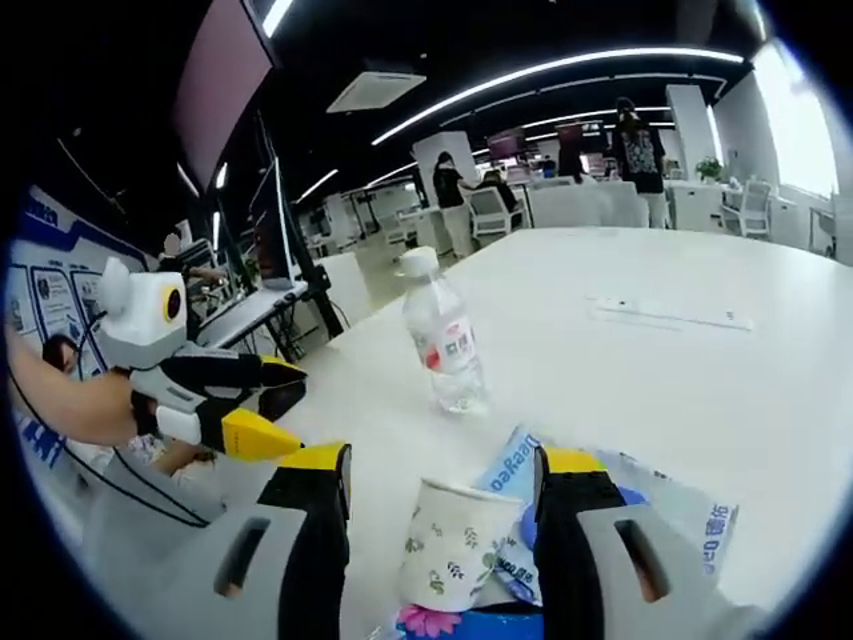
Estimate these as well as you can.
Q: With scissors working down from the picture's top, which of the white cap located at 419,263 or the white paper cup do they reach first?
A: the white cap
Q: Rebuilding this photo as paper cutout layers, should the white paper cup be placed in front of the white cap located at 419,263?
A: yes
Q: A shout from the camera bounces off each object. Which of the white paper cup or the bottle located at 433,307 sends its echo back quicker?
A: the white paper cup
